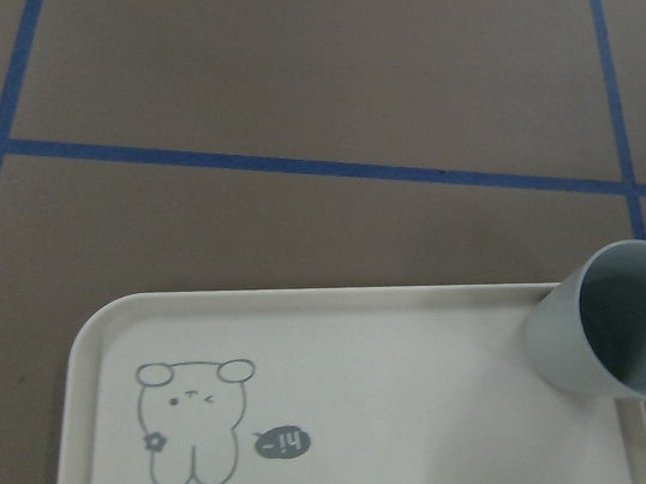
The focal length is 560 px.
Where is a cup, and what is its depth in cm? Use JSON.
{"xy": [630, 327], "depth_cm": 32.0}
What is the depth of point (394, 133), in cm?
37.2
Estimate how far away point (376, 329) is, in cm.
32.1
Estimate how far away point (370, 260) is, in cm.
33.8
